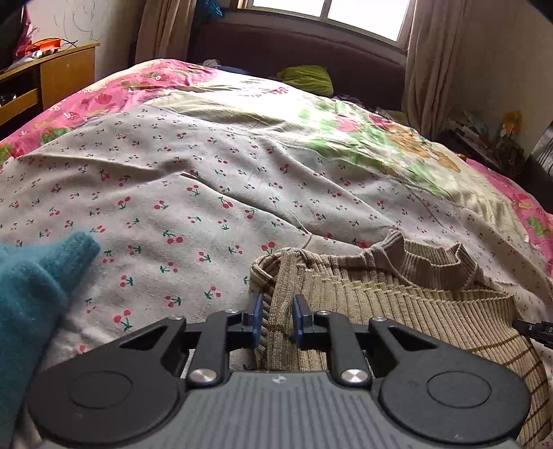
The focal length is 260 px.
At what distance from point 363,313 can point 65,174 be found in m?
0.36

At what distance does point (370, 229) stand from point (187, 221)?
203mm

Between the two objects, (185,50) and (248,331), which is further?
(185,50)

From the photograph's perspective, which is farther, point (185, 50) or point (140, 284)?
point (185, 50)

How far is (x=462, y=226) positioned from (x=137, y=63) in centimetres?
227.1

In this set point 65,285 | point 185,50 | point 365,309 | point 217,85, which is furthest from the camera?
point 185,50

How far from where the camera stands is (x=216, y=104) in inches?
18.11

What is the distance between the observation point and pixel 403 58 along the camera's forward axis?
4.772 feet

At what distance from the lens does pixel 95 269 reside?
169 millimetres

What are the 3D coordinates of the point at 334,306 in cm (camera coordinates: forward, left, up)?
(19.1, -4.3, -5.1)

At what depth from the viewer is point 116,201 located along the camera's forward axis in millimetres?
224

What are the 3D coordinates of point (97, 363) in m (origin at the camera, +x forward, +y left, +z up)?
(0.054, 0.052, -0.036)

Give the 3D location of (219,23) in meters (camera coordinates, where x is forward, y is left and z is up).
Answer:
(1.420, 0.451, 1.664)

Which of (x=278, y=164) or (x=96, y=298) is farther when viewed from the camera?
(x=278, y=164)

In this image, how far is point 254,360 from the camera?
159 mm

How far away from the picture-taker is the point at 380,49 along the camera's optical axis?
146.4 cm

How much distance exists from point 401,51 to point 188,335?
7.368 ft

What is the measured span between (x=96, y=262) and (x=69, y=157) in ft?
0.63

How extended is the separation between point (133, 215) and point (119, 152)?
13.2 cm

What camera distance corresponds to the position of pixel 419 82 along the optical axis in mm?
1369

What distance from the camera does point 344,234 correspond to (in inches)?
11.28

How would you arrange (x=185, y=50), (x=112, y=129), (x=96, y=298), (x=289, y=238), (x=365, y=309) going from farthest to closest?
(x=185, y=50) > (x=112, y=129) > (x=289, y=238) > (x=365, y=309) > (x=96, y=298)

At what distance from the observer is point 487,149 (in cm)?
112.2
